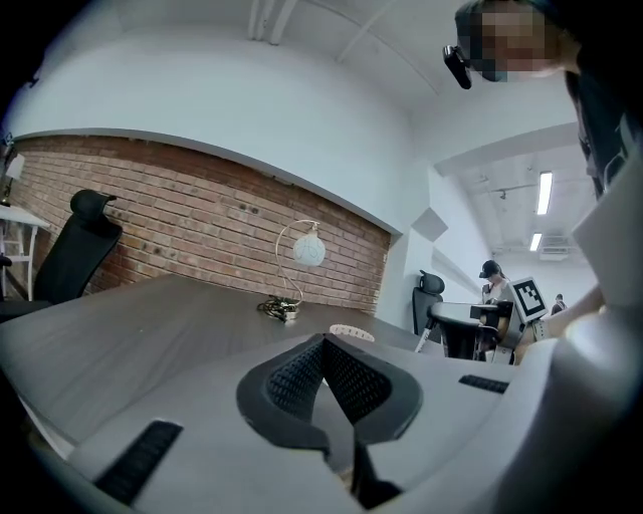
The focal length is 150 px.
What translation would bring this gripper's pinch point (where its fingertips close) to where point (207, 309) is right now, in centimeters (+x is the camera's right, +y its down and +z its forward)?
(-37.1, 11.6, 29.1)

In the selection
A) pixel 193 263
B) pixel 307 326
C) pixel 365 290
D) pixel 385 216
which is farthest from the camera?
pixel 365 290

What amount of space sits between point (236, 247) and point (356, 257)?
79.9 centimetres

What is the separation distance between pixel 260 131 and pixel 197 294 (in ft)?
2.906

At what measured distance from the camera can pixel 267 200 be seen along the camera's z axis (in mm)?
829

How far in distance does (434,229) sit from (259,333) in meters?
1.493

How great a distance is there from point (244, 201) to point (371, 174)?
889 millimetres

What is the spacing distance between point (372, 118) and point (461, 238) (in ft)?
7.089

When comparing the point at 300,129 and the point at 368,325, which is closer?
the point at 368,325

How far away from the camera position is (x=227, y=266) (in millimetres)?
728

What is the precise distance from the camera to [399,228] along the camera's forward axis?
1141 millimetres

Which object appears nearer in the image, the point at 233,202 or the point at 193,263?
the point at 193,263

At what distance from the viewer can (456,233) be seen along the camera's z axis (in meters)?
1.774

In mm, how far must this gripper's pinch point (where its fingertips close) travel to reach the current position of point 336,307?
916

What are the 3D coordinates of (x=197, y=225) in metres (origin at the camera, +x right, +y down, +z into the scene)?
(-0.653, -0.163, 0.657)

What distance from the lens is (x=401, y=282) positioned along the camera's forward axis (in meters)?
1.070

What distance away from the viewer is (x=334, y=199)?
0.930 meters

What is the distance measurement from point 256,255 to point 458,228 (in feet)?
8.832

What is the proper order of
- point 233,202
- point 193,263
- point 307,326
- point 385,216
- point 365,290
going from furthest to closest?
point 365,290, point 385,216, point 233,202, point 193,263, point 307,326

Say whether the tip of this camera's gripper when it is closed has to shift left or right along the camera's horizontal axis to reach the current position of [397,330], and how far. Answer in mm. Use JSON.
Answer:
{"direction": "right", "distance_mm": 395}

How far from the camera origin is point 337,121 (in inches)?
35.32

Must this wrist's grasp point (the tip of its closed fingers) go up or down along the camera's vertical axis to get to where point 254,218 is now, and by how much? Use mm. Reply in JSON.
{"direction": "up", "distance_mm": 268}

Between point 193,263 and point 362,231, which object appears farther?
point 362,231

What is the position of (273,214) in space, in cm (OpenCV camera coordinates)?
(-28.1, -24.7, 84.6)

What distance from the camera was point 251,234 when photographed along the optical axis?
789 millimetres

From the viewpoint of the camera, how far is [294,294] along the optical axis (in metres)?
0.897

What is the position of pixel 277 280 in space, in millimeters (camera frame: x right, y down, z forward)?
(-255, 140, 851)
